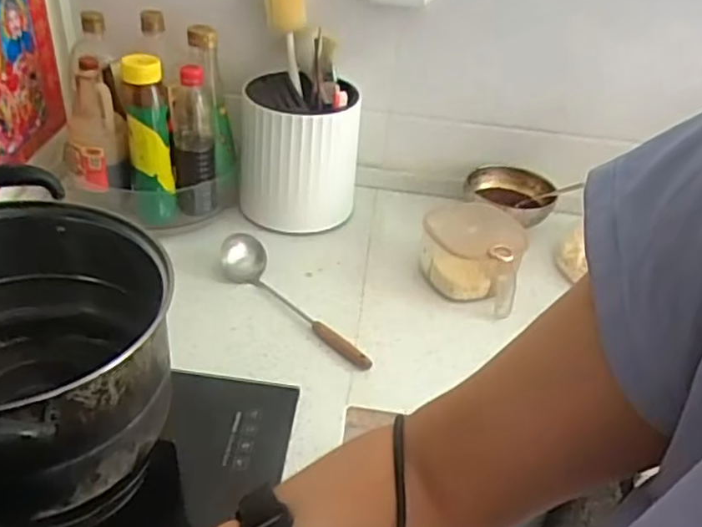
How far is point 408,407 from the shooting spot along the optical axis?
82.3cm

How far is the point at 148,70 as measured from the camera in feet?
2.97

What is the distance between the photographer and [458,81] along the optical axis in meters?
1.11

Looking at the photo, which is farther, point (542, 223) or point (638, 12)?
point (542, 223)

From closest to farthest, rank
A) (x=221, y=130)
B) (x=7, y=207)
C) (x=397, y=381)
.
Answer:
1. (x=7, y=207)
2. (x=397, y=381)
3. (x=221, y=130)

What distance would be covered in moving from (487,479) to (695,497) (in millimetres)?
132

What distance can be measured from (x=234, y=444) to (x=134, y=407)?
0.21m

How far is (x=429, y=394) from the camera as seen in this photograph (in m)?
0.85

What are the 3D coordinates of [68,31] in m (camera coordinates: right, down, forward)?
(-0.422, -0.339, 1.009)

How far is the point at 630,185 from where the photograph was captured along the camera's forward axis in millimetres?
277

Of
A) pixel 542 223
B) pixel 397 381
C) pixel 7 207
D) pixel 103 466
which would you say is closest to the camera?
pixel 103 466

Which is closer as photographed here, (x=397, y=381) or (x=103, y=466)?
(x=103, y=466)

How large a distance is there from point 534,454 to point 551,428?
0.02 meters

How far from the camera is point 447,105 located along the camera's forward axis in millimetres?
1133

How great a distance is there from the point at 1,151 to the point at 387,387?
65.2 cm

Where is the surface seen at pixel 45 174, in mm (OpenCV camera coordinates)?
(-318, -89, 685)

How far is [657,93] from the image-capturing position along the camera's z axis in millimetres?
1144

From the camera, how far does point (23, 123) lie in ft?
3.30

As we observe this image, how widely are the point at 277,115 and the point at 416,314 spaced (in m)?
0.34

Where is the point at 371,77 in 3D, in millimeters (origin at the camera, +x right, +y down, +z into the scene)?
(27, -284, 1083)

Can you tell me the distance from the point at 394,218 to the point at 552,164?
0.29 m

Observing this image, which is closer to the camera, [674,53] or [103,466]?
[103,466]

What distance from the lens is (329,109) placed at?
98.3cm
